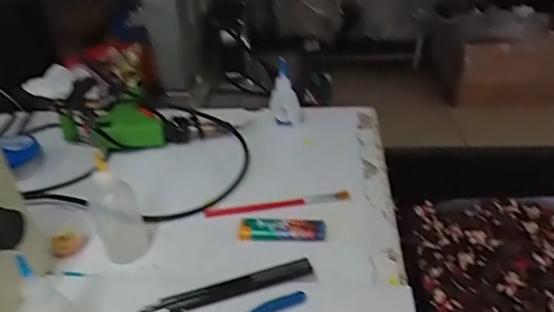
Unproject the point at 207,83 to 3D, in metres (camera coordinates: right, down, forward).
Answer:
(-0.116, -0.120, 0.784)

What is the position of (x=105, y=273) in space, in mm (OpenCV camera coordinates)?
(-149, 102, 410)

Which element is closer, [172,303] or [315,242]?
[172,303]

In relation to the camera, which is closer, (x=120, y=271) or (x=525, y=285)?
(x=120, y=271)

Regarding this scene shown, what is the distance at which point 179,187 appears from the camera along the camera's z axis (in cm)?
51.9

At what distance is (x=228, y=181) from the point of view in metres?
0.515

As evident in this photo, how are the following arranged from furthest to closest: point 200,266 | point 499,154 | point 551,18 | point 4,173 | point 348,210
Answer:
point 551,18 → point 499,154 → point 348,210 → point 200,266 → point 4,173

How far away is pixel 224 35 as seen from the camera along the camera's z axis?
759mm

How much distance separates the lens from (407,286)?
37.1 centimetres

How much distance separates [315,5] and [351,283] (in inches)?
74.07

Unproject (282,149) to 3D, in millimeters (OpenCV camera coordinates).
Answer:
(6, -8, 553)

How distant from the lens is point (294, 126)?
1.914ft

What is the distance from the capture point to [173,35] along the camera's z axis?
673 mm

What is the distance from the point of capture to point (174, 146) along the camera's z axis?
574mm

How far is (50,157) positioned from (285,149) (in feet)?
0.920

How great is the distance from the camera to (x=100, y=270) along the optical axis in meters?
0.414

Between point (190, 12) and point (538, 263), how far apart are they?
0.580 m

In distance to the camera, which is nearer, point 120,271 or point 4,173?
point 4,173

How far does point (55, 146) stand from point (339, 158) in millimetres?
347

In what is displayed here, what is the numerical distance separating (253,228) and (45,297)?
18.1 cm

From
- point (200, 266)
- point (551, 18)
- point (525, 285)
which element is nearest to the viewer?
point (200, 266)

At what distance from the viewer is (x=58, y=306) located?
1.061ft

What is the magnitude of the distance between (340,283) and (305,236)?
0.059 m
